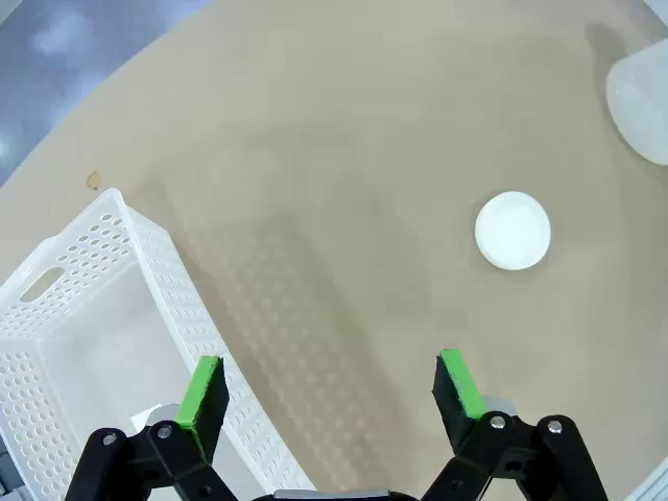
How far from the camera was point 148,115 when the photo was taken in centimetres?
29.0

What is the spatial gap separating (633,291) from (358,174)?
0.237m

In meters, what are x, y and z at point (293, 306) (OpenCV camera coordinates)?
(-0.026, 0.033, 0.257)

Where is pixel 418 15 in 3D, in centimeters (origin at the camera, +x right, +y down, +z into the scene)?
(7.5, -21.2, 27.8)

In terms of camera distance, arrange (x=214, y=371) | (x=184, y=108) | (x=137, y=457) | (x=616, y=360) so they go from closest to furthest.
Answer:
(x=137, y=457), (x=214, y=371), (x=616, y=360), (x=184, y=108)

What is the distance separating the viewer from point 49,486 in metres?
0.209

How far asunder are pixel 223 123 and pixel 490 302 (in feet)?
0.791

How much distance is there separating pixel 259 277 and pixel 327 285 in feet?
0.158

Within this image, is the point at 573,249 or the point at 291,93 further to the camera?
the point at 291,93

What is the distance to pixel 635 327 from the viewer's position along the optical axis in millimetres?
226

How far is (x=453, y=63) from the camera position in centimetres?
26.8

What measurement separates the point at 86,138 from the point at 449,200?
329 mm

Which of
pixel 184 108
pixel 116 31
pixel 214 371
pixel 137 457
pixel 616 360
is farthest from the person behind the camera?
pixel 116 31

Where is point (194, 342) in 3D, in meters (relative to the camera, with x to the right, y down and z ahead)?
(-0.078, 0.049, 0.203)

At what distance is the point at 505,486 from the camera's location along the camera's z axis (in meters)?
0.225

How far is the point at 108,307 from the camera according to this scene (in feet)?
0.898

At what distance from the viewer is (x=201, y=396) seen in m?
0.107

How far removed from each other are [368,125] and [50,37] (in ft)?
5.921

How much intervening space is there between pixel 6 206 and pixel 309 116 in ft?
1.129

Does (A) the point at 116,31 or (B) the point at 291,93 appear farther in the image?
(A) the point at 116,31

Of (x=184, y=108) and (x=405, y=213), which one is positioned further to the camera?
(x=184, y=108)

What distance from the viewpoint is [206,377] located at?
0.382 ft

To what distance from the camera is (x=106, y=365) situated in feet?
0.883
